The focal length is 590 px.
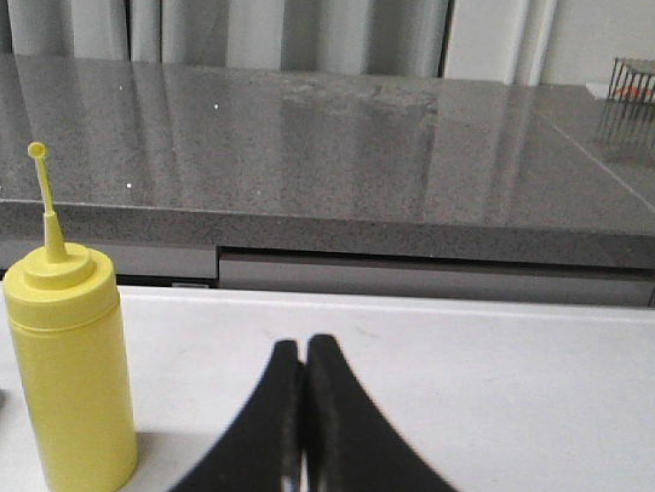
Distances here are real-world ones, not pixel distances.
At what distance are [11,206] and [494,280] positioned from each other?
490 mm

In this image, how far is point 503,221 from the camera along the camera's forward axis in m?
0.601

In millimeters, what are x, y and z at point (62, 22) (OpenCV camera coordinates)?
(-502, -423, 1103)

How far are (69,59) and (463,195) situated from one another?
2.625ft

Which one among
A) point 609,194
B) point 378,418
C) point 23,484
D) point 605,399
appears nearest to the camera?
point 378,418

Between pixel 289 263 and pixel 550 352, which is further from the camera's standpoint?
pixel 289 263

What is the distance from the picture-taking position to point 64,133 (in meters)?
0.729

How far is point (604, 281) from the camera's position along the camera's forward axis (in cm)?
64.0

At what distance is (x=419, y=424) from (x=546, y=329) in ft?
0.650

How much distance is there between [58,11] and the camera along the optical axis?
1.094 m

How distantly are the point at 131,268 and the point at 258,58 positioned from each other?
0.645 metres

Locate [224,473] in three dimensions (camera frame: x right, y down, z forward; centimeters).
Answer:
(-1.2, 2.7, 7.2)

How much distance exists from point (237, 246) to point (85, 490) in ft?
0.960

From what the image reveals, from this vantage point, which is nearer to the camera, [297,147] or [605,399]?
[605,399]

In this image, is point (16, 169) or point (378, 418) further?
point (16, 169)

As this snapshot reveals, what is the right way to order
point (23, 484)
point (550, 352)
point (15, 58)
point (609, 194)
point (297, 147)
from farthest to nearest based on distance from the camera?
point (15, 58)
point (297, 147)
point (609, 194)
point (550, 352)
point (23, 484)

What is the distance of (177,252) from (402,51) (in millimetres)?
712

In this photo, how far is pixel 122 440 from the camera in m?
0.394

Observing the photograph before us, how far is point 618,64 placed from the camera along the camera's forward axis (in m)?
1.086

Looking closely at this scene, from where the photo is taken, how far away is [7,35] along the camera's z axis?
3.610 ft

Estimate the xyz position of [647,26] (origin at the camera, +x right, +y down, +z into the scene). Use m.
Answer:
(0.581, -0.400, 1.101)

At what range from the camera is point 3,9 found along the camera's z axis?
1.077 metres

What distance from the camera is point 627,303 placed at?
2.141 feet
